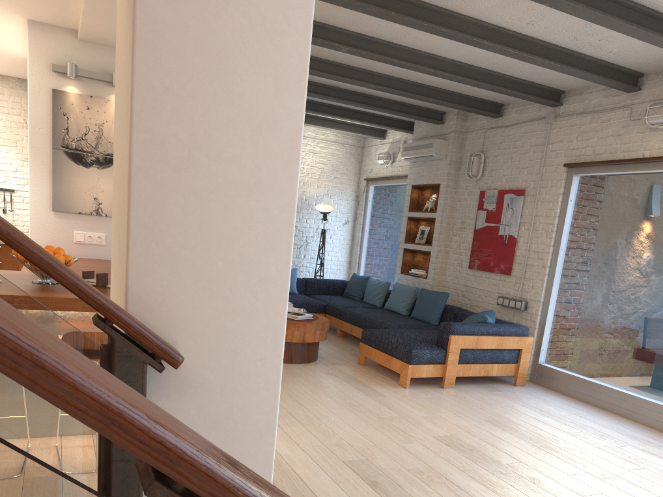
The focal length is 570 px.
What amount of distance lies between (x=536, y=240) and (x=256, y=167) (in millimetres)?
5298

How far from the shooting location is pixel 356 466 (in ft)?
10.9

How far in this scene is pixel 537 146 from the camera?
647cm

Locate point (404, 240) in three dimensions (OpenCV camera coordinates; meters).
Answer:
(1.05, -0.11, 8.36)

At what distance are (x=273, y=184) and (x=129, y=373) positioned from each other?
24.7 inches

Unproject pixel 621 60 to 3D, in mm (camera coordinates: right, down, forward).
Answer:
(2442, -1546, 5155)

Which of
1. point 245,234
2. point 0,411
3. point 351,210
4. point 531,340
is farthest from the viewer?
point 351,210

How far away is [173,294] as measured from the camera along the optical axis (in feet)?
4.94

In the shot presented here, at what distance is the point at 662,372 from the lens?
488cm

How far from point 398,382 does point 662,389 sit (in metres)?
2.34

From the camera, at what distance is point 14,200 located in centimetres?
742

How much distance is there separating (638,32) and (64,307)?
4.02 metres

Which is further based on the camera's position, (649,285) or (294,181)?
(649,285)

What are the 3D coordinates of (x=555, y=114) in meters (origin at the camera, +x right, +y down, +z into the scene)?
(2.33, -1.36, 6.29)

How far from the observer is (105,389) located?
20.0 inches

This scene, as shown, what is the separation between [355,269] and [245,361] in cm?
844

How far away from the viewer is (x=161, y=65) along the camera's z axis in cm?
147

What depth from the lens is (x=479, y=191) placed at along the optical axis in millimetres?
7260

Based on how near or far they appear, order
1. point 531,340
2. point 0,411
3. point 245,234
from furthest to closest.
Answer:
point 531,340 > point 245,234 > point 0,411

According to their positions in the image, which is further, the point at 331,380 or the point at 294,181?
the point at 331,380

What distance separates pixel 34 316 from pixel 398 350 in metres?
4.41

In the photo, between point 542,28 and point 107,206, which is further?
point 107,206

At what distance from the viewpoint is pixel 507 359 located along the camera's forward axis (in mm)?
5761
